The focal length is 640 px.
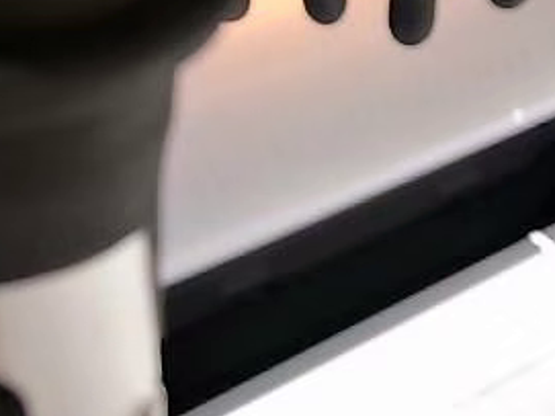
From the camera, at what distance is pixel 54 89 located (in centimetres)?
6.7

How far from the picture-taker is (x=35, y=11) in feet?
0.20

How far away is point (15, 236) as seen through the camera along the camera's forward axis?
8.3cm

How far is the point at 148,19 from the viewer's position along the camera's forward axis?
2.66 inches

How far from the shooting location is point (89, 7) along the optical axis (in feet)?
0.21

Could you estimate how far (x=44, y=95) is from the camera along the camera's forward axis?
0.221 ft

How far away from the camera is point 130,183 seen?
0.274ft

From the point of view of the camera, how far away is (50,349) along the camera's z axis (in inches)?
3.94

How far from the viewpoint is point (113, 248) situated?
9.1 cm
